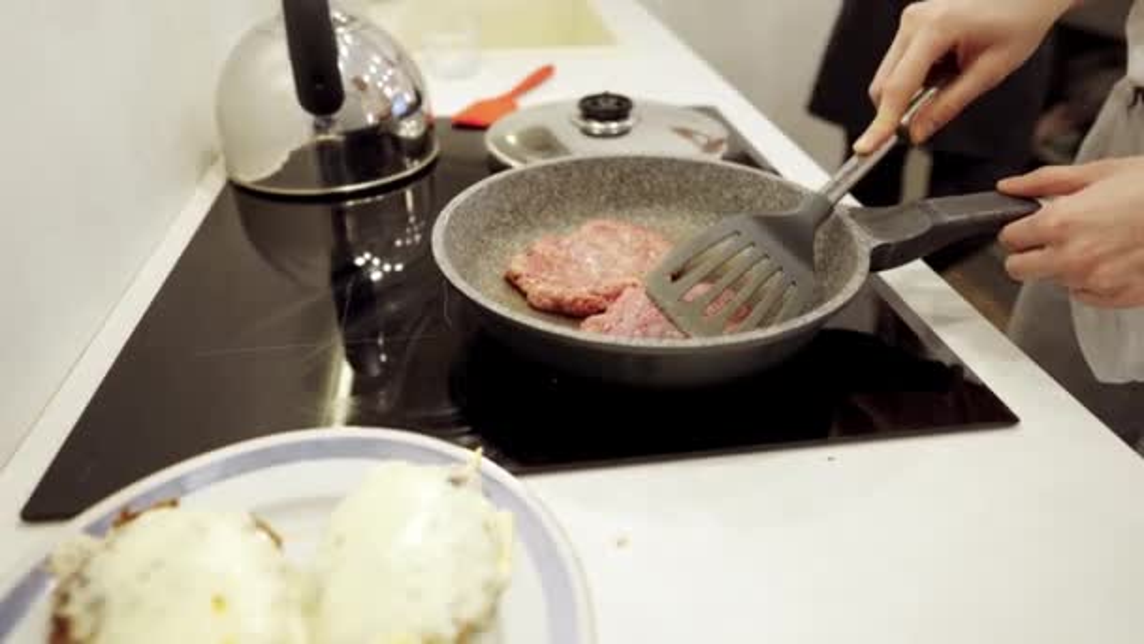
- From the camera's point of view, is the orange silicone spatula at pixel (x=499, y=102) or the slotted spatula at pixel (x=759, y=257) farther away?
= orange silicone spatula
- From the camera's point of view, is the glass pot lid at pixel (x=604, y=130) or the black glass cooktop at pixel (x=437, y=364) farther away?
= glass pot lid
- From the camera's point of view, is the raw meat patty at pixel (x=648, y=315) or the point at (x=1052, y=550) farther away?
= raw meat patty at pixel (x=648, y=315)
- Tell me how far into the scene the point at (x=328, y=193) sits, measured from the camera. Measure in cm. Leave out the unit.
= 89.6
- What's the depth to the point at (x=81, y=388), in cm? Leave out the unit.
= 65.4
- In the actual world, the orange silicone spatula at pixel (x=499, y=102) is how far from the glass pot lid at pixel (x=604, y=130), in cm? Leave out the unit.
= 16.3
